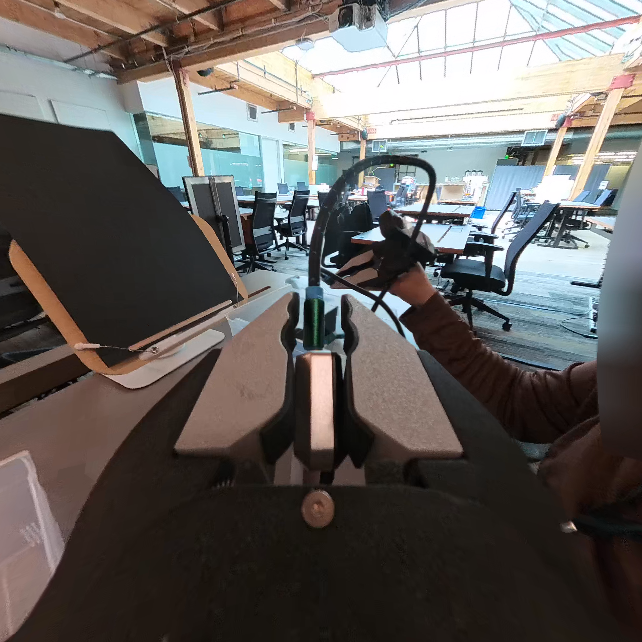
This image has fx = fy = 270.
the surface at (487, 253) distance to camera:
6.3 feet.
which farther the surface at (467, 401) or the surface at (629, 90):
The surface at (629, 90).
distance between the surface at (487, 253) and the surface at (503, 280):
0.9 feet.
